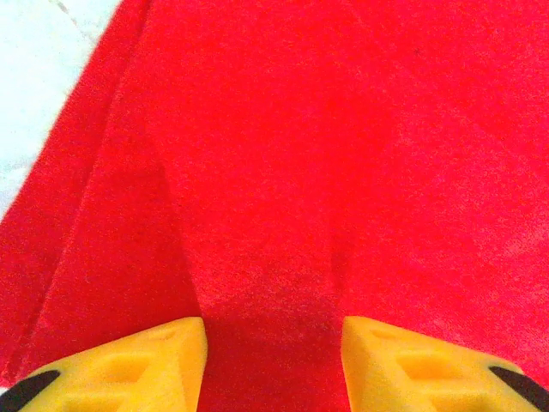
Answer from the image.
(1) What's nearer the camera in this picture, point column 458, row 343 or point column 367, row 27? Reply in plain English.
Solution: Should be point column 367, row 27.
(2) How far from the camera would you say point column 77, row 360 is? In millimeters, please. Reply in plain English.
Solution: 67 mm or so.
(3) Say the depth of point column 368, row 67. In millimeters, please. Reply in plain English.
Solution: About 87 mm from the camera.
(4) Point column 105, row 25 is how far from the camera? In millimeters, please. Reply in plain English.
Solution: 75 mm from the camera.
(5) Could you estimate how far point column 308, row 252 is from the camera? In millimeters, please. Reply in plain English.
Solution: It's roughly 92 mm from the lens.
